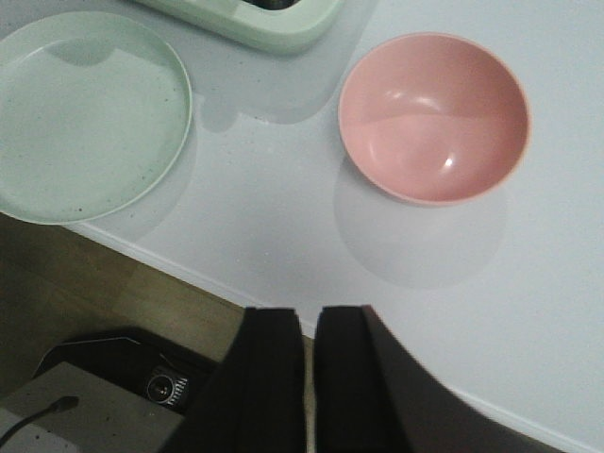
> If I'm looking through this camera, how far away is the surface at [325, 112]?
15.5 in
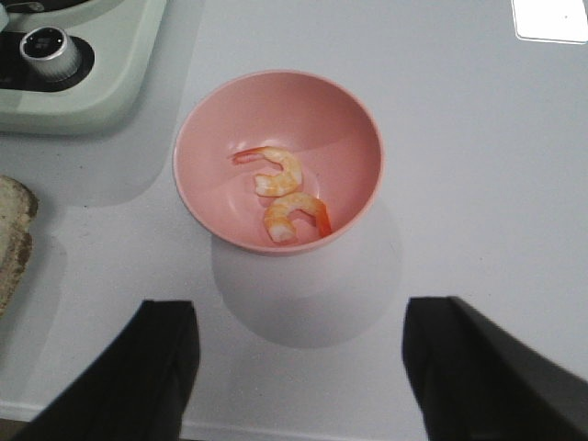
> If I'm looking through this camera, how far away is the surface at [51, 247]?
12.9 in
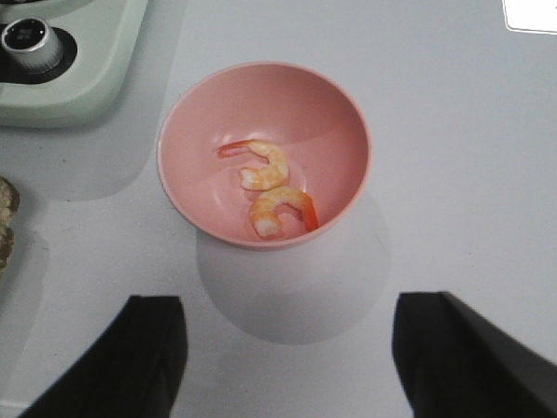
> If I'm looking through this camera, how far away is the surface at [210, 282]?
12.4 in
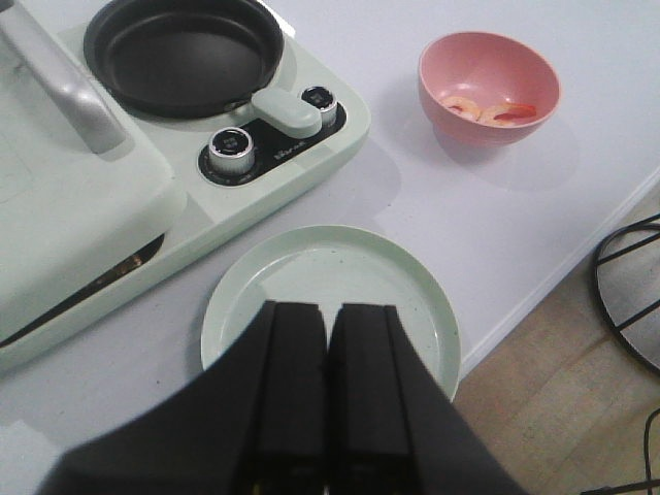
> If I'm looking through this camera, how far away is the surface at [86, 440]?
12.7 in
